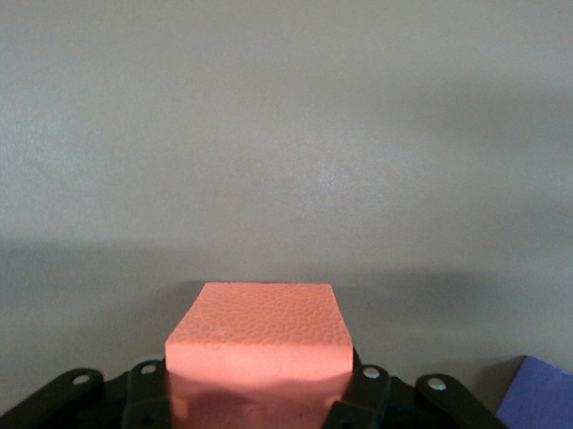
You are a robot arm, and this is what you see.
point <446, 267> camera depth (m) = 0.21
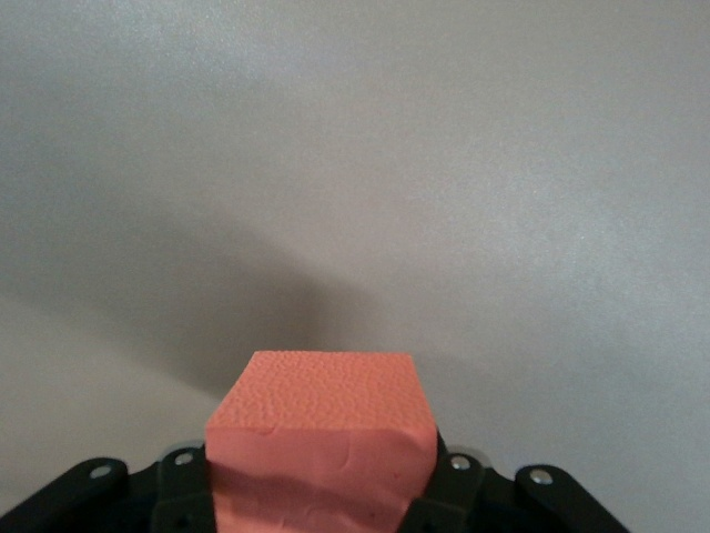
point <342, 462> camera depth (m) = 0.11
